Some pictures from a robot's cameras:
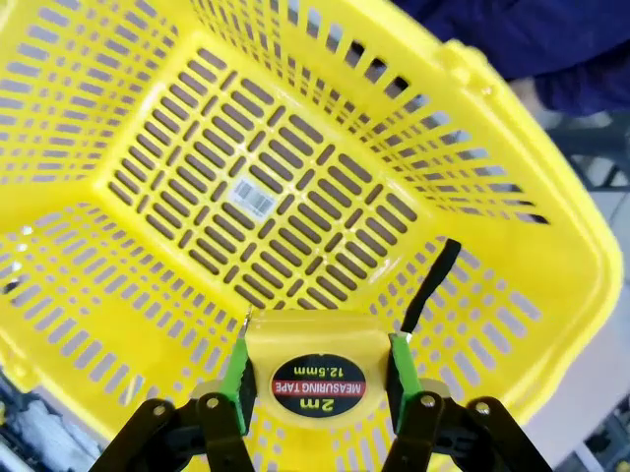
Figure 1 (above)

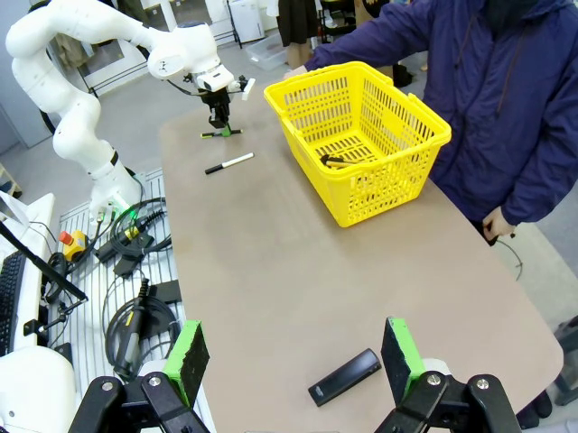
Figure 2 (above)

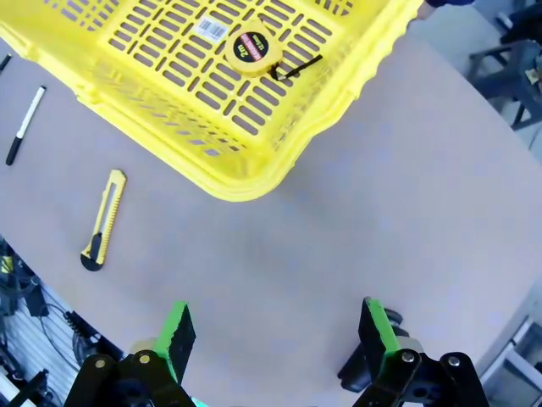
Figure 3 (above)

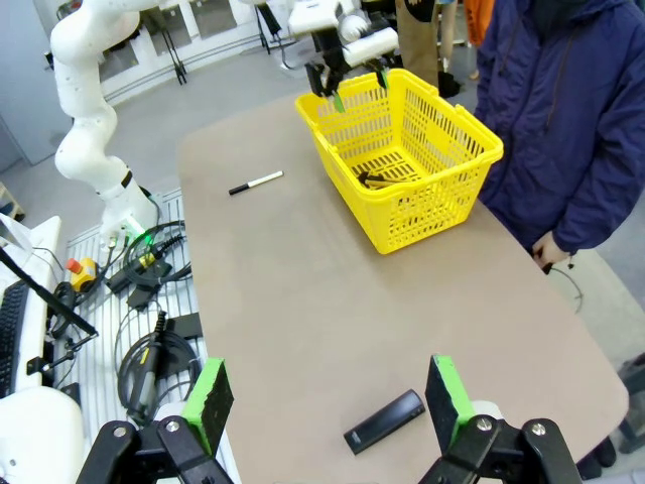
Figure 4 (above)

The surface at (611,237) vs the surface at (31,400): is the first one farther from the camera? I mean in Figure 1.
no

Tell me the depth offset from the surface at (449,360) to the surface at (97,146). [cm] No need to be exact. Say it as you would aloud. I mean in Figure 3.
twenty-seven centimetres

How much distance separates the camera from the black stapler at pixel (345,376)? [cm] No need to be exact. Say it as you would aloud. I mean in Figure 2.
forty-four centimetres

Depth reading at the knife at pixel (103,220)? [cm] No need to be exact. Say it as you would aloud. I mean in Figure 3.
thirty-six centimetres

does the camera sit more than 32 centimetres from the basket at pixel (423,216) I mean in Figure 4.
yes

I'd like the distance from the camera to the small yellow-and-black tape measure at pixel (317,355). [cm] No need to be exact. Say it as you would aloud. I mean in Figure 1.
twelve centimetres

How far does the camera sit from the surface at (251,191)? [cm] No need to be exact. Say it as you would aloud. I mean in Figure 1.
thirty centimetres

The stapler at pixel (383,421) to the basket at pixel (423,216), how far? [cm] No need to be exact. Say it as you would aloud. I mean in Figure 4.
thirty-three centimetres

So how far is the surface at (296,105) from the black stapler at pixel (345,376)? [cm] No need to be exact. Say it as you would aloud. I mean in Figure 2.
fifty-nine centimetres

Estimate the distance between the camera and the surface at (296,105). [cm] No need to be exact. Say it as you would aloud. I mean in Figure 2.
seventy-four centimetres

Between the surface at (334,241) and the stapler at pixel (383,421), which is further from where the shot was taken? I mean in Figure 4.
the surface at (334,241)

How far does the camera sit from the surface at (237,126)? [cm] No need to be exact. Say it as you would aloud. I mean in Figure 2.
ninety-six centimetres

